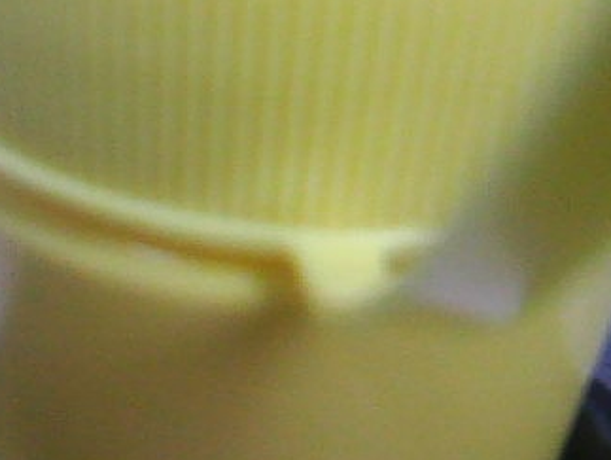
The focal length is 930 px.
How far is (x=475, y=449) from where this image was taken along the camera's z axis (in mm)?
65

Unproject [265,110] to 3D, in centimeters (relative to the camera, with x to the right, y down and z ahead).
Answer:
(-0.2, -0.6, 5.0)

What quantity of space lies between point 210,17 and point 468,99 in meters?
0.016

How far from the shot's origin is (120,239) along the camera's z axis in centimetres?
5.5

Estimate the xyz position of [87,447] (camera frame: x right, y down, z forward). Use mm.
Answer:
(-15, 15, 66)

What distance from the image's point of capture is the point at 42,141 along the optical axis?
0.054 meters

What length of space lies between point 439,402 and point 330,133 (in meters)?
0.020

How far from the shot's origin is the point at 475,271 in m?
0.064

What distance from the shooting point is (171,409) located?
0.200 feet

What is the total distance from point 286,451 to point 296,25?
0.029 metres

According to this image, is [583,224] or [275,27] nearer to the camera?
[275,27]

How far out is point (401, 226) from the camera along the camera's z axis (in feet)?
0.186

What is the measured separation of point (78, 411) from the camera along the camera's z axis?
64 mm

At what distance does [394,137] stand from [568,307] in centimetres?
2.7

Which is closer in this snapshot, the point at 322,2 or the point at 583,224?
the point at 322,2

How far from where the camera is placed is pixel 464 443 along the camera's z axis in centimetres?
6.4

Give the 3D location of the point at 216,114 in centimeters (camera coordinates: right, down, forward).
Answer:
(-0.5, -0.6, 5.0)

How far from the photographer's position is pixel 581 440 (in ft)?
0.249

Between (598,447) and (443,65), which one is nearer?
(443,65)
